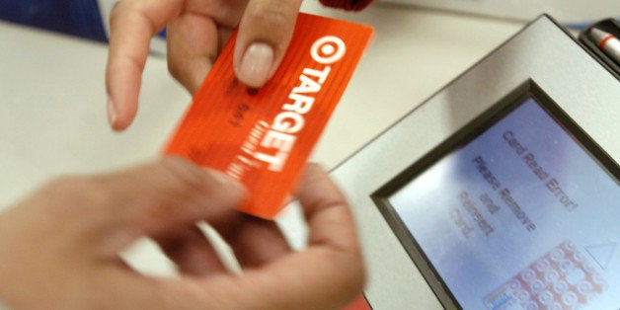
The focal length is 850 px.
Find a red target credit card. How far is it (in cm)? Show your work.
Pixel: (271, 112)
Opposite edges: (216, 169), (356, 25)
Size in the image = sqrt((356 - 216)^2 + (169 - 25)^2) = 201 px
Physical size: about 8.0 cm
Distance = focal length * physical size / size in the image = 850 * 8.0 / 201 = 33.8 cm
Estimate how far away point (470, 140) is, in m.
0.386
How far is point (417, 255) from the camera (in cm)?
37.7
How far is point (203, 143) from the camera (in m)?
0.332
